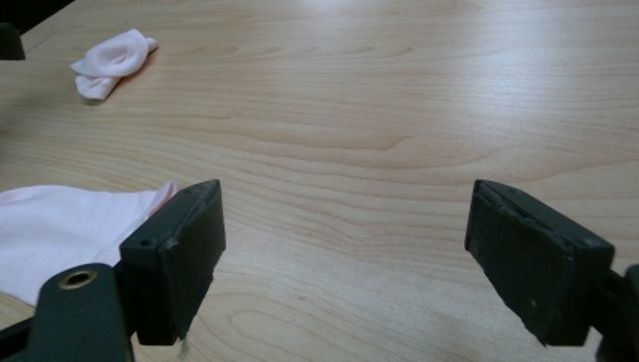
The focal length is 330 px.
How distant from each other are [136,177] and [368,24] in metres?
0.231

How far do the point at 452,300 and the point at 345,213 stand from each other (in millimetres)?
66

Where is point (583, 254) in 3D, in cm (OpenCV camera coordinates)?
(4.9, 1.4, 6.0)

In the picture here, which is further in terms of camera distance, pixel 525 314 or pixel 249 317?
pixel 249 317

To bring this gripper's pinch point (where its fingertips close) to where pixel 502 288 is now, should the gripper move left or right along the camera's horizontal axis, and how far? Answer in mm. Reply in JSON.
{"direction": "right", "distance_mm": 36}

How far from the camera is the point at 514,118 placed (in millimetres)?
192

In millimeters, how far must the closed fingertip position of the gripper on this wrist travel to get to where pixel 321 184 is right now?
80

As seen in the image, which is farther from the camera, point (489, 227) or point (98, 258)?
point (98, 258)

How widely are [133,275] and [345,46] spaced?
26.1 cm

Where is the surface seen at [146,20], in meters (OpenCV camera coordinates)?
(-0.224, -0.208, 0.423)

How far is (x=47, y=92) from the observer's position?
13.90 inches

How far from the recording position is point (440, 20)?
0.274 metres

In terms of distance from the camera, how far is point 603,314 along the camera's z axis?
0.060 metres

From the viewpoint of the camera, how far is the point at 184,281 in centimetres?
7.1

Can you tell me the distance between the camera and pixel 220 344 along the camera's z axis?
0.147 metres

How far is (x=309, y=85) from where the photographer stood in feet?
0.840

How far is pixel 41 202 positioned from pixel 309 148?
187mm

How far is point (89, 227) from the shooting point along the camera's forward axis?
0.206 meters

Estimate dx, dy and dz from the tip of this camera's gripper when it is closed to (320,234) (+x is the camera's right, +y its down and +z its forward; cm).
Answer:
(-0.8, 2.2, 5.9)

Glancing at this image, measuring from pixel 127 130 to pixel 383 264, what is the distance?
238 mm

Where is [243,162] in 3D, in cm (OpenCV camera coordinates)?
(-5.0, -1.2, 21.8)

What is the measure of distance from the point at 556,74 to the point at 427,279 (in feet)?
0.536

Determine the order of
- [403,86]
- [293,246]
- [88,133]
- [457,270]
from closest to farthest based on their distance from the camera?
[457,270], [293,246], [403,86], [88,133]

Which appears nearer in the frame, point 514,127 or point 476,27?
point 514,127

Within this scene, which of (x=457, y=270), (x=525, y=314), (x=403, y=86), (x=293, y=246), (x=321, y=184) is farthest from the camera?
(x=403, y=86)

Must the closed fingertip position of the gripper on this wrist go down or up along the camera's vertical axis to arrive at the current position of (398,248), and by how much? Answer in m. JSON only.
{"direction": "down", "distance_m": 0.026}

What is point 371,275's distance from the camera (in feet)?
0.500
